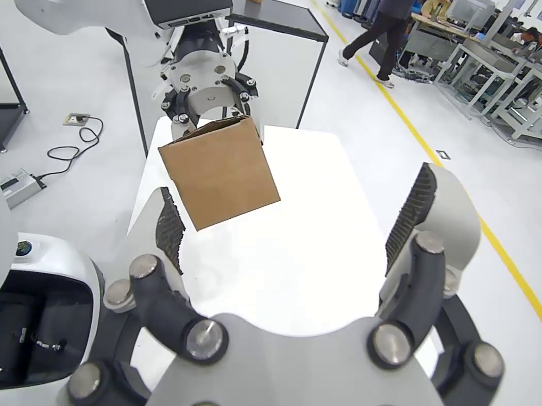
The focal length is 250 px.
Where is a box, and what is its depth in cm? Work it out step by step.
Position in the image: (218, 168)
Edges: (176, 186), (263, 154)
Size in pixels = √((263 - 176)² + (186 - 154)²) = 93 px
Real size ≈ 8.1 cm
Depth = focal length · real size / size in pixels = 250 · 8.1 / 93 = 21.8 cm
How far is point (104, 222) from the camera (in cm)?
112.2
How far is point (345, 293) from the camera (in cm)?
52.7
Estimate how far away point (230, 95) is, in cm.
30.2
